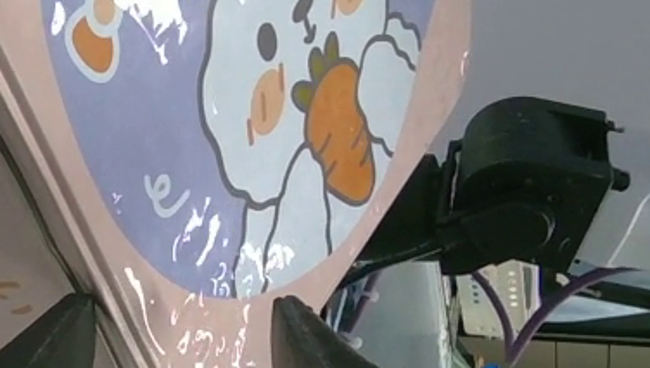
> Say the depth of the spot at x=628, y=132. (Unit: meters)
0.418 meters
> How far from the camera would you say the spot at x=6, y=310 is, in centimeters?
14.1 centimeters
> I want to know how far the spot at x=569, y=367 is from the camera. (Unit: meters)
4.786 meters
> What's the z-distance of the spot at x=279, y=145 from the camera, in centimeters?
18.5 centimeters
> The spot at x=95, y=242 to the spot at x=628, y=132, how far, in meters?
0.351 meters
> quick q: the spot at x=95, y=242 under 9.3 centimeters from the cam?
no
